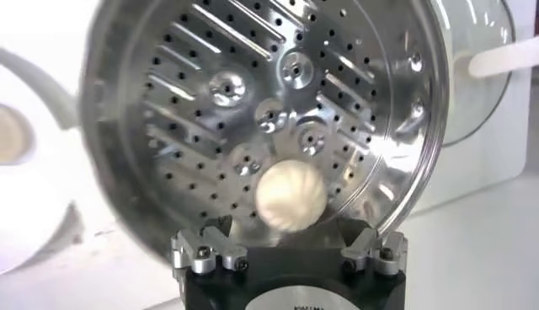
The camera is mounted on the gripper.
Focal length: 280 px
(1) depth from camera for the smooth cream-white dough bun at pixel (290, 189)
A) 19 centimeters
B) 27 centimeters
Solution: B
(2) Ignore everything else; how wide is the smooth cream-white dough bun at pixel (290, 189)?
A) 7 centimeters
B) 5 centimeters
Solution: A
